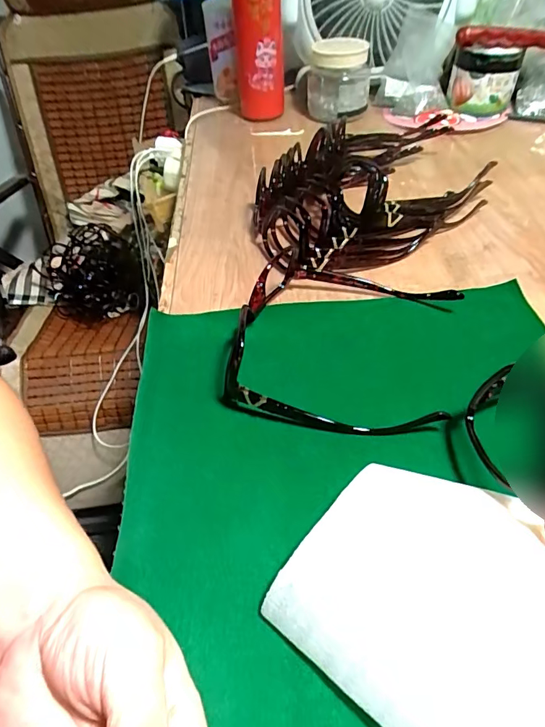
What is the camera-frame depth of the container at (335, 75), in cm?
65.8
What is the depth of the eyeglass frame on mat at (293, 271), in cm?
32.3
